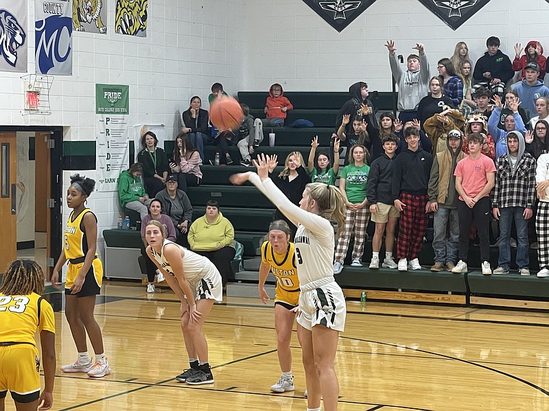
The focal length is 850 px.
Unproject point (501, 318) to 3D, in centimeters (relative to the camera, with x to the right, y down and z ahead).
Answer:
(276, 137, 1034)

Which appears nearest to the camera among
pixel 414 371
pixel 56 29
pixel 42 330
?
pixel 42 330

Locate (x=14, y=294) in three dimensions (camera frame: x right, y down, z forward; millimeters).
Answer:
(-1450, 495, 4734)

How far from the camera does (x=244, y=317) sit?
10.4 meters

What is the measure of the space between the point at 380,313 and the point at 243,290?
220 cm

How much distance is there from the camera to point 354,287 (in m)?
11.6

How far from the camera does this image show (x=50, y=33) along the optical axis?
1235 cm

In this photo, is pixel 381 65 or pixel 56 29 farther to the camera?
pixel 381 65

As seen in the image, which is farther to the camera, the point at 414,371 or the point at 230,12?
the point at 230,12

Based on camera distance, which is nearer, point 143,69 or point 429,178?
point 429,178

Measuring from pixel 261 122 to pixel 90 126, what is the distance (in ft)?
10.6

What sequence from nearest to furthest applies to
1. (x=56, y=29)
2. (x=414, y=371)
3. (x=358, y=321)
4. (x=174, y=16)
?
(x=414, y=371) → (x=358, y=321) → (x=56, y=29) → (x=174, y=16)

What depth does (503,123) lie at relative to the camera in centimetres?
1180

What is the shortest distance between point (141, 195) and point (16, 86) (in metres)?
2.84

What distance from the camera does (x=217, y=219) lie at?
39.7 feet

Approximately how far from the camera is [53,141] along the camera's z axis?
12812 mm

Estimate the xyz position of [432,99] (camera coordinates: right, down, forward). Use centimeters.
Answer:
(236, -158, 1266)

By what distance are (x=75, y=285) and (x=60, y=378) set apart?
859 mm

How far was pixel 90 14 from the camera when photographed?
43.1ft

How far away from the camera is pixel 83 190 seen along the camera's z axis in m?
7.24

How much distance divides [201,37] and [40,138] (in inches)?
166

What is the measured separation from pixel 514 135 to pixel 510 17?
483 centimetres

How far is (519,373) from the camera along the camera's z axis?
763 cm
